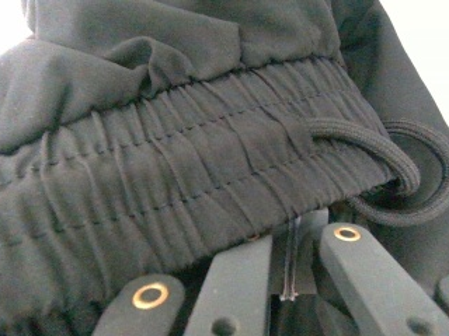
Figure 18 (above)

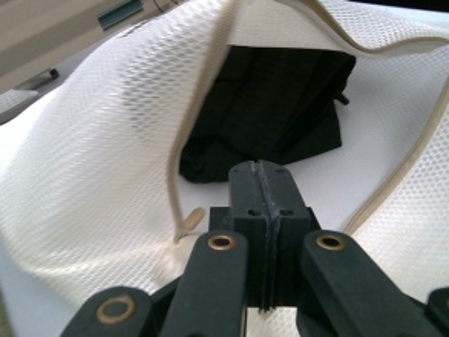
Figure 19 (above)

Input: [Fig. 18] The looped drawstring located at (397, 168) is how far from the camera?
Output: 87 mm.
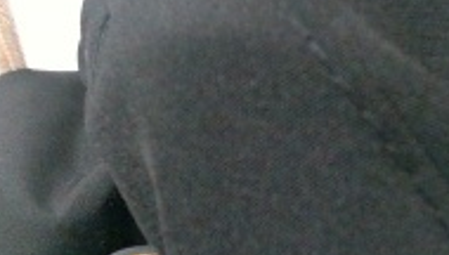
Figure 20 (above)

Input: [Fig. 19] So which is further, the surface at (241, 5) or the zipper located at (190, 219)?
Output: The zipper located at (190, 219).
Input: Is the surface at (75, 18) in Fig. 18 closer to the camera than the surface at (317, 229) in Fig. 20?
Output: No.
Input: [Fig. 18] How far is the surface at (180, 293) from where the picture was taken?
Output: 58 mm.
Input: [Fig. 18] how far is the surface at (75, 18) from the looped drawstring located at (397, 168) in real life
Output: 99 mm.
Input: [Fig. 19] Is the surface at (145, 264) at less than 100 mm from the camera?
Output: No.
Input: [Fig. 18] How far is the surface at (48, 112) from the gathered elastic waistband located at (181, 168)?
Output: 36 mm.
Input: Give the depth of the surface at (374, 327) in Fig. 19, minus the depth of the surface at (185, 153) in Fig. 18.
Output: -24 mm.
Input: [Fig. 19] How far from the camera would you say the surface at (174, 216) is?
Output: 224 mm.
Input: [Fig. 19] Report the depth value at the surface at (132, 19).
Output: 1480 mm.
